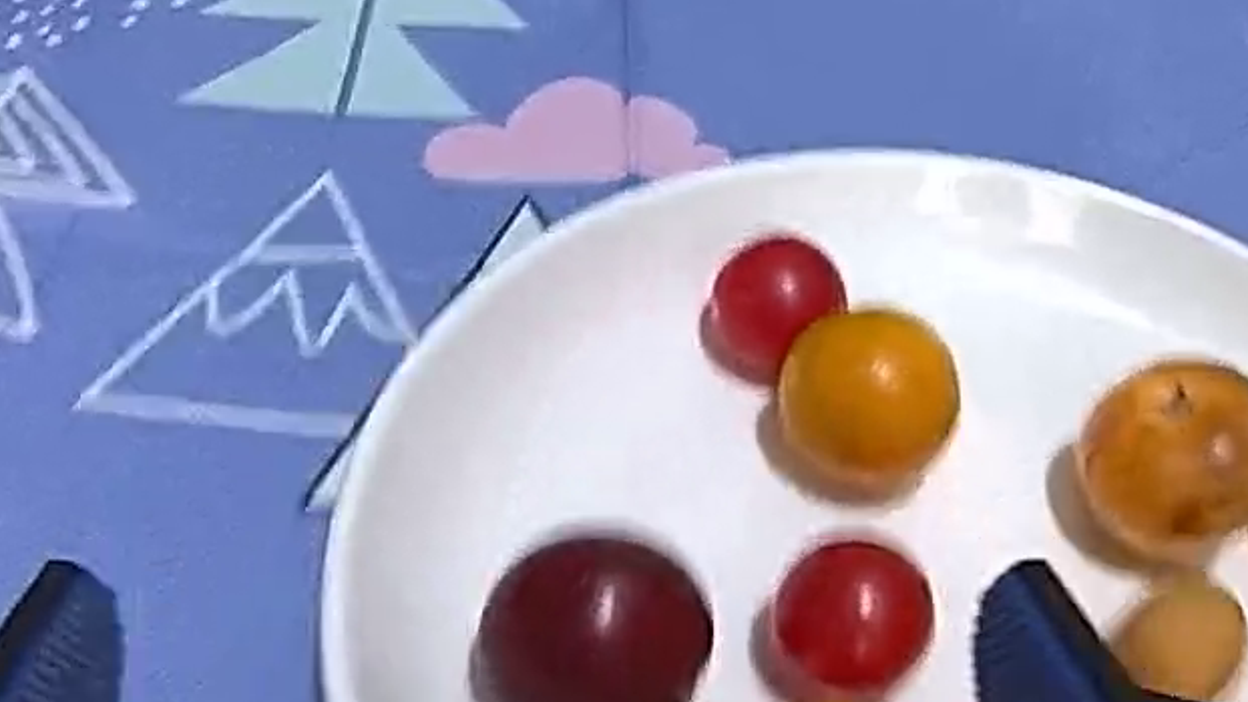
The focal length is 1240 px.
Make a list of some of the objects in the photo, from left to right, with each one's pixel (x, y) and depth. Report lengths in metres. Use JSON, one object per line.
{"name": "red cherry tomato", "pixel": [772, 288], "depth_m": 0.266}
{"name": "red cherry tomato", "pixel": [849, 618], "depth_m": 0.199}
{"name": "small orange fruit", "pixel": [867, 399], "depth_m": 0.236}

